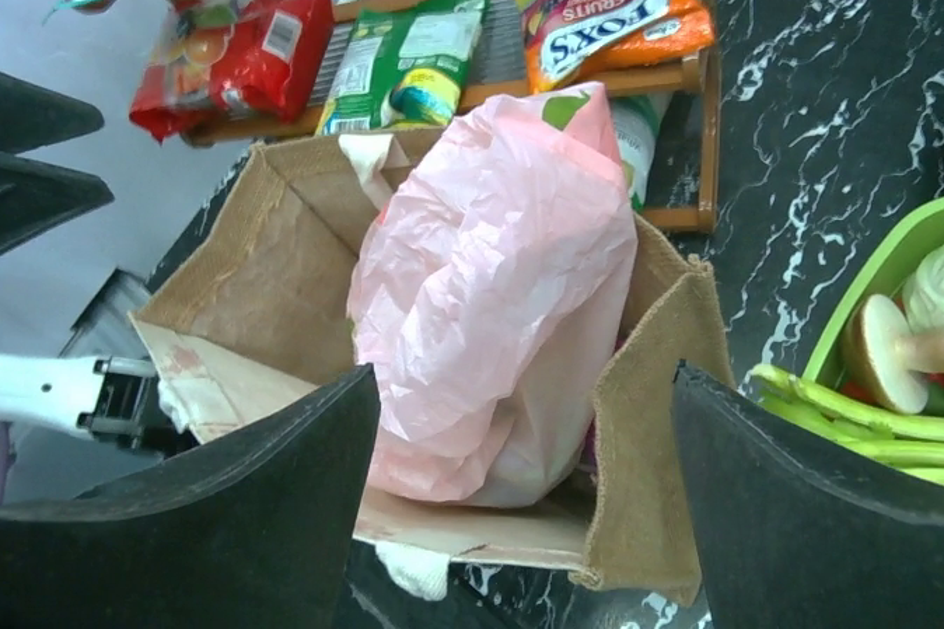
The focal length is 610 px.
Is the pink bag near column 497, row 251's width under 7 cm?

No

Is the pink bag near column 497, row 251 farther from the camera than the mushroom near column 890, row 356, or is it the other way around? Use a full sentence.

Depth comparison of the pink bag near column 497, row 251 and the mushroom near column 890, row 356: the farther is the mushroom.

The mushroom near column 890, row 356 and the green Chuba packet near column 399, row 81: distance? Use a full sentence.

The vector from the mushroom near column 890, row 356 to the green Chuba packet near column 399, row 81 has a length of 39.8 cm.

